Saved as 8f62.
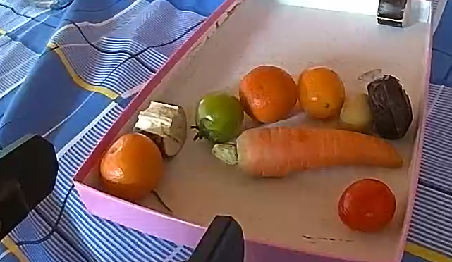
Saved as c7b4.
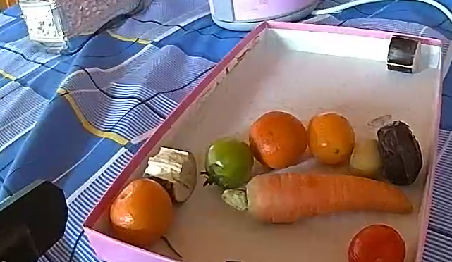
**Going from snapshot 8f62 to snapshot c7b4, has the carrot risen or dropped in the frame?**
dropped

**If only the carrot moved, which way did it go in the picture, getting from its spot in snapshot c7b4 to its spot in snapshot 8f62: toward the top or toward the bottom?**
toward the top

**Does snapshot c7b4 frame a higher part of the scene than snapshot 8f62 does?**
yes

